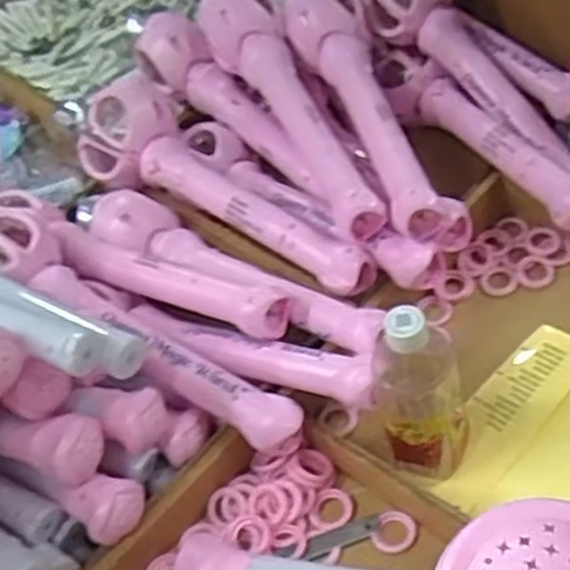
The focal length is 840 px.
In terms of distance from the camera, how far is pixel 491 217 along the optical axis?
87.3 centimetres

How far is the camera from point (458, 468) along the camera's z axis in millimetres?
705

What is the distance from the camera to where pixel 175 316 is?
0.795 metres

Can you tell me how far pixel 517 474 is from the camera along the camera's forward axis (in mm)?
698

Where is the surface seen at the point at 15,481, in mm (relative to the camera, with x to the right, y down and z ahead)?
(-208, 157, 682)

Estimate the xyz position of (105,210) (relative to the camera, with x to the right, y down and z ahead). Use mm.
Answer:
(-166, -65, 859)

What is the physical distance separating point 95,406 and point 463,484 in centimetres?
31.0

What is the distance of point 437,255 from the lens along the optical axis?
781 mm

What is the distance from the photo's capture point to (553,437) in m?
0.709

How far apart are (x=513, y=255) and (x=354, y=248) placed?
18.2 centimetres

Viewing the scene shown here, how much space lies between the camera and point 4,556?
64.1 centimetres

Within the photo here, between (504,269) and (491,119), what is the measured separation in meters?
0.155

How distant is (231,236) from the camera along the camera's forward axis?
0.877 meters

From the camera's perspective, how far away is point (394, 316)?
1.969 feet

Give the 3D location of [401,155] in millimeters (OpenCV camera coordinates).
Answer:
(108, -114, 779)

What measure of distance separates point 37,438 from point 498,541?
20.59 inches
